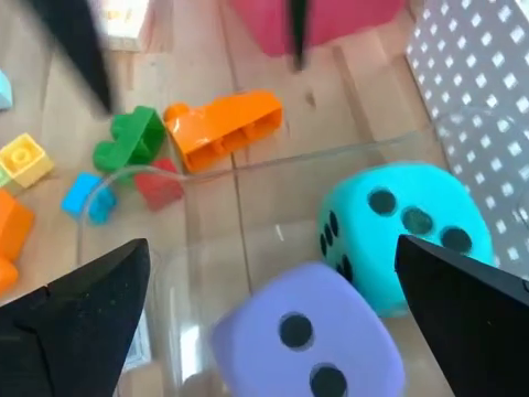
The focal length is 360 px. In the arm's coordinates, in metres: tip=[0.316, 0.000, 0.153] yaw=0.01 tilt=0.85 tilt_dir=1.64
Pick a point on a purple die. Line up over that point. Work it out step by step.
Purple die: at (301, 342)
Spot straight below the gripper: (278, 311)
Error right in the picture ≈ 0.011 m
Error up in the picture ≈ -0.014 m
Picture right, in the arm's axes = (cos(yaw), sin(yaw)) = (cos(0.01), sin(0.01)) = (1.000, 0.010)
Picture up, in the arm's axes = (-sin(yaw), cos(yaw)) = (-0.010, 1.000)
Move = error right × picture right + error up × picture up = 0.011 × (1.000, 0.010) + (-0.014) × (-0.010, 1.000) = (0.011, -0.014) m
Target = tip + move = (0.316, 0.000) + (0.011, -0.014) = (0.327, -0.014) m
Length of the move = √(0.011² + (-0.014)²) = 0.018 m
Lined up already (within 0.02 m)? 0.018 < 0.02, so yes
